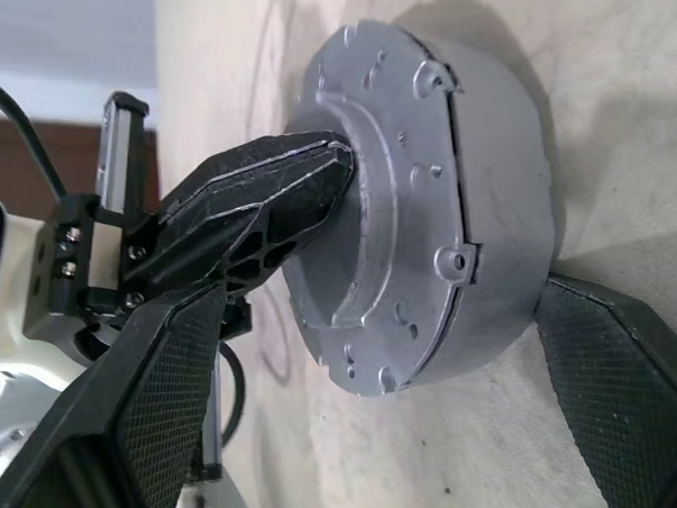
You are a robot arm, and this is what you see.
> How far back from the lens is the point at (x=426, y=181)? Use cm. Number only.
8.5
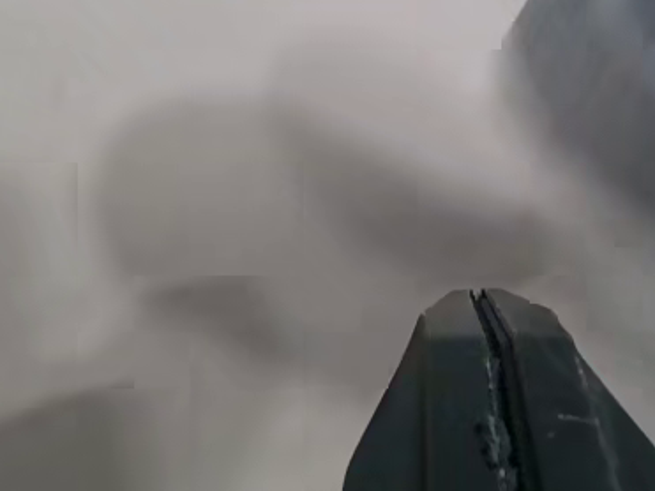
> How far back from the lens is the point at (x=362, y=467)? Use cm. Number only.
6.6
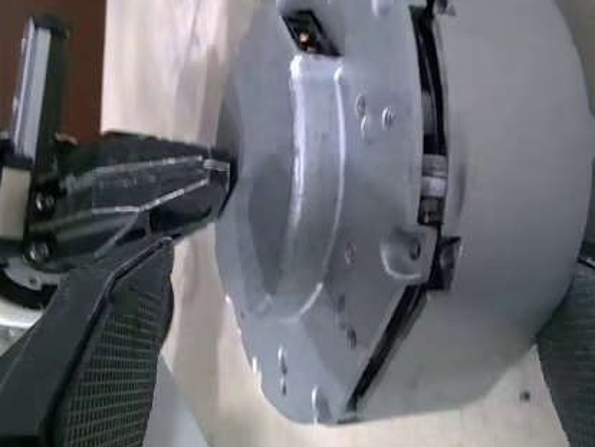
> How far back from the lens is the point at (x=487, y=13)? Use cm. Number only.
8.2
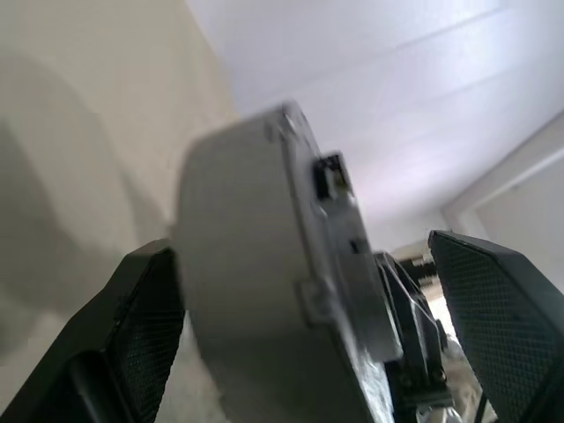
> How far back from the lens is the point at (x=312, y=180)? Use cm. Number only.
7.3
